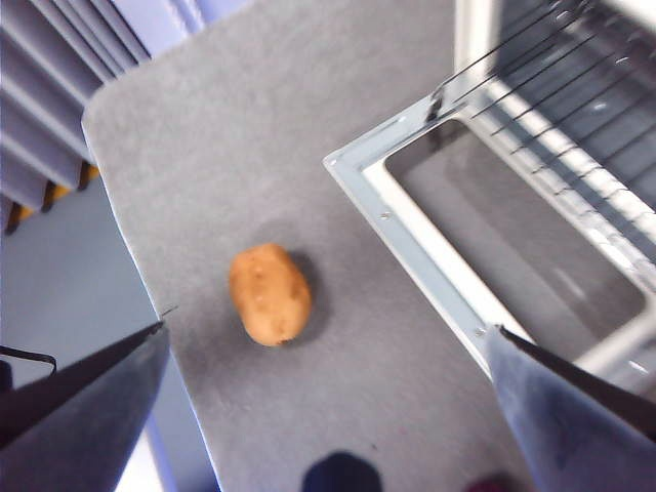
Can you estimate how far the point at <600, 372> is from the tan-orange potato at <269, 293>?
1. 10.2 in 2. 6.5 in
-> 1
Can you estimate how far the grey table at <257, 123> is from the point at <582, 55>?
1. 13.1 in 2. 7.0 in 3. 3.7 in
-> 1
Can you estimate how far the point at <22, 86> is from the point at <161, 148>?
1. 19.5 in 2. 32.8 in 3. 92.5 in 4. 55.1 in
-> 2
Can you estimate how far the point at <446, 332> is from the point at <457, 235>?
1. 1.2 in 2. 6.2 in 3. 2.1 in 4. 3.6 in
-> 4
